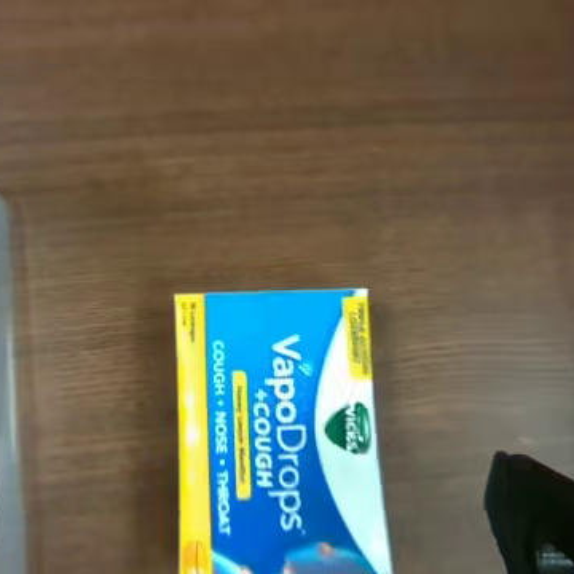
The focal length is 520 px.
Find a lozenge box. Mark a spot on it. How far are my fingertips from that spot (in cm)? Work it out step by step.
Where the fingertips would meet: at (252, 475), depth: about 9.5 cm
Lozenge box: at (281, 483), depth: about 19.6 cm
Forward = object depth - fingertip depth = 19.6 - 9.5 = 10.1 cm
Right of the fingertips: about 1.1 cm
Down from the fingertips: about 4.0 cm
Total distance = sqrt(forward^2 + right^2 + down^2) = sqrt(10.1^2 + 1.1^2 + 4.0^2) = 10.9 cm
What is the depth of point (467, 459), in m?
0.233
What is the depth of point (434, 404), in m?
0.237
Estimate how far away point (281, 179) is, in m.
0.255
